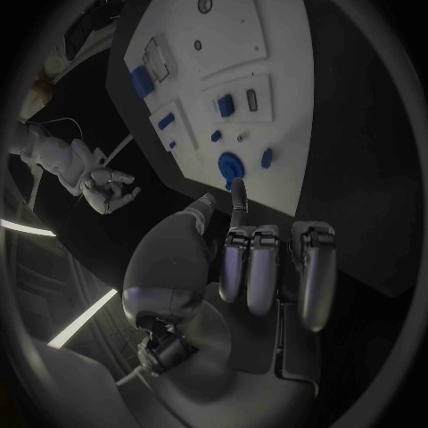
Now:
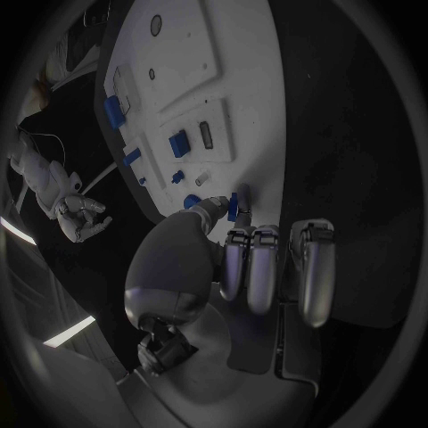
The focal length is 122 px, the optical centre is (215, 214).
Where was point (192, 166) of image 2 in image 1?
[232, 126]
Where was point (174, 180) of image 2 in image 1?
[213, 139]
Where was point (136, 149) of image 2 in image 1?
[169, 114]
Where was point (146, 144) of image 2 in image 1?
[181, 108]
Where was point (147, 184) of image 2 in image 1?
[176, 147]
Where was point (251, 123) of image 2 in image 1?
[288, 95]
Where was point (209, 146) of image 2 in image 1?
[254, 109]
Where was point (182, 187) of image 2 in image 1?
[217, 146]
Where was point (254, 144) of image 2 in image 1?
[290, 111]
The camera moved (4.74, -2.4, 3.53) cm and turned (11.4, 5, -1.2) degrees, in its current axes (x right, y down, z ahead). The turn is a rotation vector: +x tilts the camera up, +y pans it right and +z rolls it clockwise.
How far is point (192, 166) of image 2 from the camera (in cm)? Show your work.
Match in image 1: (232, 126)
Lens distortion: too large to triangulate
Depth: about 17.2 cm
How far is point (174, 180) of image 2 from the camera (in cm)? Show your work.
Match in image 1: (213, 139)
Lens distortion: too large to triangulate
Depth: about 19.1 cm
